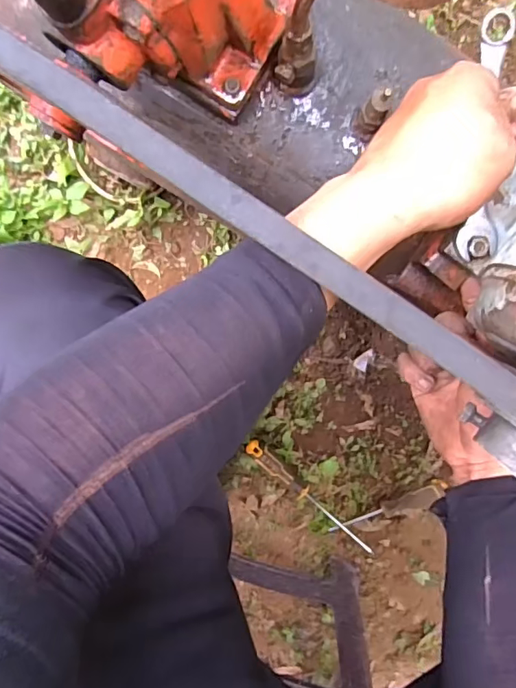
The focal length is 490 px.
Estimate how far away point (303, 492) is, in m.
0.713
